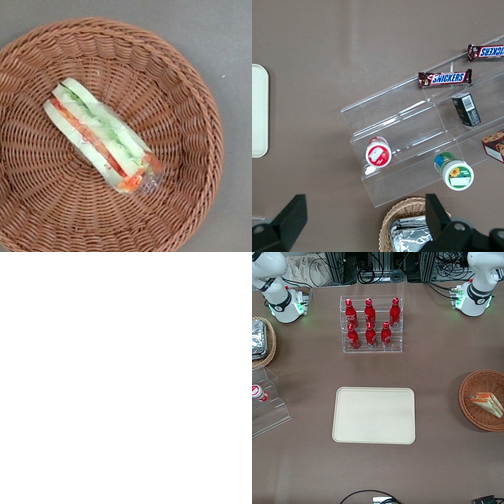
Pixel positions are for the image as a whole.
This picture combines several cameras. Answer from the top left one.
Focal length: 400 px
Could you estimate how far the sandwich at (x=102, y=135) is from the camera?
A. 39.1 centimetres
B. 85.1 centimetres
A.
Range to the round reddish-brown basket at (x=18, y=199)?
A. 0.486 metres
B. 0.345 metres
A.
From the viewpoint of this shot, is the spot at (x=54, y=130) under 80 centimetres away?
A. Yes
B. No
A.
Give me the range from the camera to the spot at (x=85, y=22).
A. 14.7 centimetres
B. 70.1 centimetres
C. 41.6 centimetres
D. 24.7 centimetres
C.
